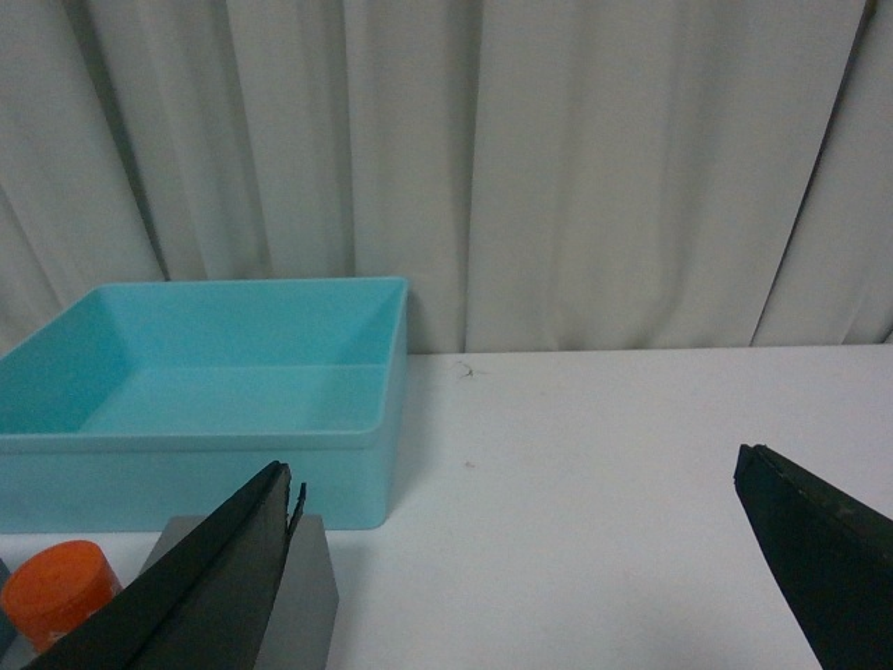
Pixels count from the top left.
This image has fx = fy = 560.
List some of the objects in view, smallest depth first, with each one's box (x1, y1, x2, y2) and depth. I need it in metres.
gray box: [142, 515, 339, 670], 0.275 m
orange cylinder: [0, 540, 121, 653], 0.283 m

